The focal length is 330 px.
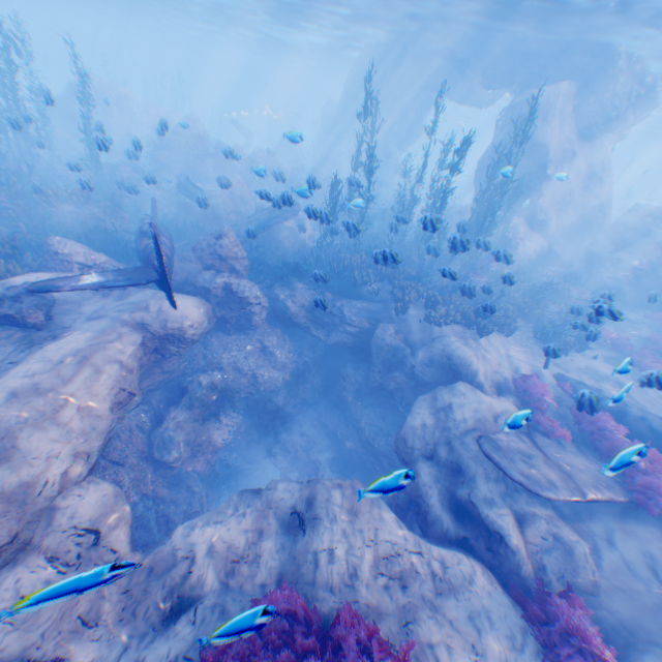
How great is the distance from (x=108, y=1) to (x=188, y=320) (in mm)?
48927

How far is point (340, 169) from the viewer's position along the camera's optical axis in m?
34.0

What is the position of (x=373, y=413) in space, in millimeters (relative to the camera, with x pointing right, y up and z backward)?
(1651, -3164, -12734)

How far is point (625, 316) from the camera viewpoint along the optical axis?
55.1 feet

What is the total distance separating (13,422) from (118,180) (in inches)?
504

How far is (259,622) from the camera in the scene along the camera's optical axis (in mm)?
2109

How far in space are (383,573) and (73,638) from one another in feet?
15.9

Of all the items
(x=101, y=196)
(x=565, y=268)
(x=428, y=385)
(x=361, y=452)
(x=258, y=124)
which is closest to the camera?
(x=428, y=385)

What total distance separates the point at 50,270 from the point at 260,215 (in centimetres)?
836

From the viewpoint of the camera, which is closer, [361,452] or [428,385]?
[428,385]

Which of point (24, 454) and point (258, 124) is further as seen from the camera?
point (258, 124)

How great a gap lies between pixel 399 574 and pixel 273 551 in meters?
2.45

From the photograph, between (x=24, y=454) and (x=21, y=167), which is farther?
(x=21, y=167)

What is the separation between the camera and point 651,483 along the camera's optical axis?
755cm

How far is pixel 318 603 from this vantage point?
554cm

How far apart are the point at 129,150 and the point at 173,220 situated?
4.10 meters

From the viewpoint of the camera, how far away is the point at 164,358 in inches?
399

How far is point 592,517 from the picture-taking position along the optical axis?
297 inches

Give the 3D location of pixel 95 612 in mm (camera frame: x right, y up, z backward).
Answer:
(-3574, -4281, -5027)

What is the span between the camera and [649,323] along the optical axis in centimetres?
1644

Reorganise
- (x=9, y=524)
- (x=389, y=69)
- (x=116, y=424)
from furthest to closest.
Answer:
(x=389, y=69)
(x=116, y=424)
(x=9, y=524)

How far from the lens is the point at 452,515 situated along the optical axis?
774cm

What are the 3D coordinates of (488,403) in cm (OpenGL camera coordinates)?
(461, -213, -966)
